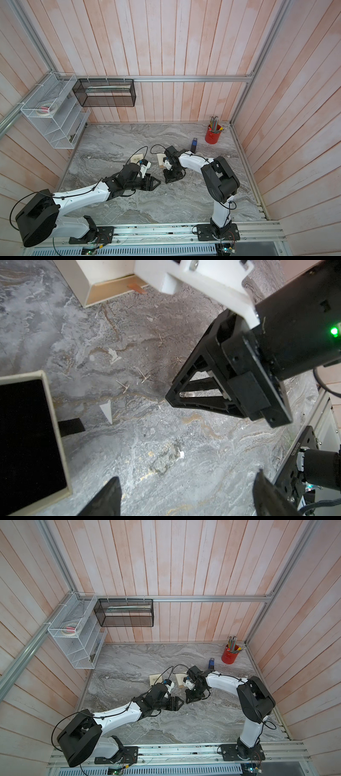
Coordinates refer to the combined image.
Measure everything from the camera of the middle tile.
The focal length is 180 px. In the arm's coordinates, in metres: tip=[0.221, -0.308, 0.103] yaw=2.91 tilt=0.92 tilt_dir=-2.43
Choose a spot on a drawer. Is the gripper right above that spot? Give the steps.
Drawer: at (8, 466)
Going straight down, the gripper lands at: (129, 458)
Error right in the picture ≈ -0.079 m
Error up in the picture ≈ 0.006 m (as if seen from straight overhead; perspective puts the point's pixel below the landing spot)
Picture right, in the arm's axes = (cos(yaw), sin(yaw)) = (cos(2.91), sin(2.91)) = (-0.973, 0.230)
Picture up, in the arm's axes = (-sin(yaw), cos(yaw)) = (-0.230, -0.973)
Move = error right × picture right + error up × picture up = -0.079 × (-0.973, 0.230) + 0.006 × (-0.230, -0.973) = (0.075, -0.024) m
Goal = tip + move = (0.221, -0.308) + (0.075, -0.024) = (0.296, -0.332) m
Length of the move = √(0.075² + (-0.024)²) = 0.079 m
Lined up (within 0.02 m)? 0.079 ≥ 0.02, so no
